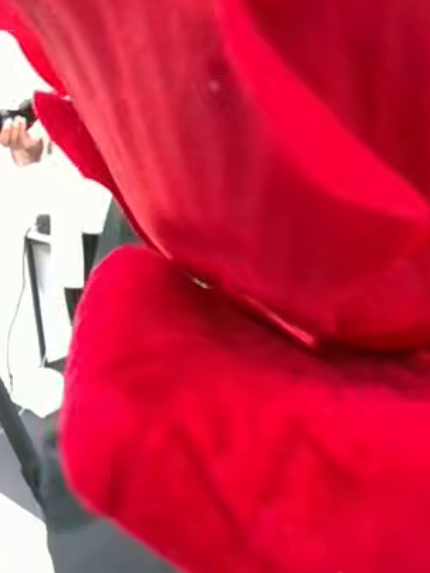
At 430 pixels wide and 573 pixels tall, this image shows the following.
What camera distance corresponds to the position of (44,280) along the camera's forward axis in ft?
9.033

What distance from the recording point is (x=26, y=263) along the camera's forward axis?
8.737 ft

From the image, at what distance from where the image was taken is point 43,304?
2.788 m

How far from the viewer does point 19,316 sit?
2700 millimetres

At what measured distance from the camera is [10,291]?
2631mm

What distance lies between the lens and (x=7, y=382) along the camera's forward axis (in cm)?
263.4

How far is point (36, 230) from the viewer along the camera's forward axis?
2.590 metres

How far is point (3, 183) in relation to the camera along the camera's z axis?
8.087 ft
